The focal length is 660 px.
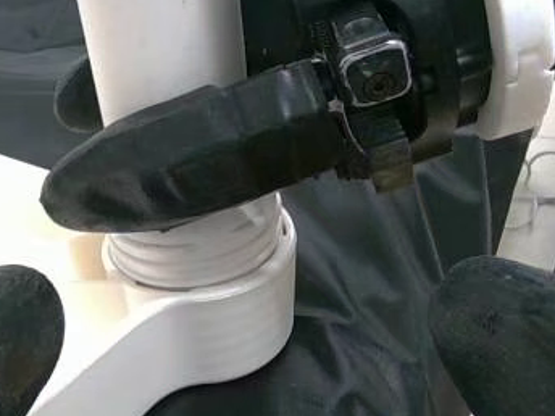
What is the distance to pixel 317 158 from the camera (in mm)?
136

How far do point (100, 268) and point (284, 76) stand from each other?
103 mm

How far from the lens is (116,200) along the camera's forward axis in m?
0.144

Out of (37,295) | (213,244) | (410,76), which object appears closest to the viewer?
(37,295)

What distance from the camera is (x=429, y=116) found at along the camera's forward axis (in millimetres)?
143

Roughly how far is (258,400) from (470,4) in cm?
11.6

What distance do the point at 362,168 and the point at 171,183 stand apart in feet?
0.132

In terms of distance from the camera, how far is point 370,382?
20.0 centimetres

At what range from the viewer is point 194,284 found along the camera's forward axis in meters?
0.175

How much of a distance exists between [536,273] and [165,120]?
0.079m

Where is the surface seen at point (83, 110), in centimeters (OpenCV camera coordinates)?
(-6.0, -3.1, 19.8)

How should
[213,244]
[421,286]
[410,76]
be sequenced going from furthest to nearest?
[421,286] → [213,244] → [410,76]

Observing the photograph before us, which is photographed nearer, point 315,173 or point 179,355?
point 315,173

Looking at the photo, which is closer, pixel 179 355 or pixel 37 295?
pixel 37 295

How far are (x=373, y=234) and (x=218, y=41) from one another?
11.9 cm

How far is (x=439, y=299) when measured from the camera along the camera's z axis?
100 mm

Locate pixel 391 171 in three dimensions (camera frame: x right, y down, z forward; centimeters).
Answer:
(2.3, -0.7, 14.1)

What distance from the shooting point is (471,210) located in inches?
10.91

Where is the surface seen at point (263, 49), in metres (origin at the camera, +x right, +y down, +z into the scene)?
(-0.003, -0.036, 0.149)

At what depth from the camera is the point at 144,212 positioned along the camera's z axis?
146 mm

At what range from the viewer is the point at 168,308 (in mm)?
170

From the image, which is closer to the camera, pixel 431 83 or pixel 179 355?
pixel 431 83

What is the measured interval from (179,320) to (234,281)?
0.018 metres
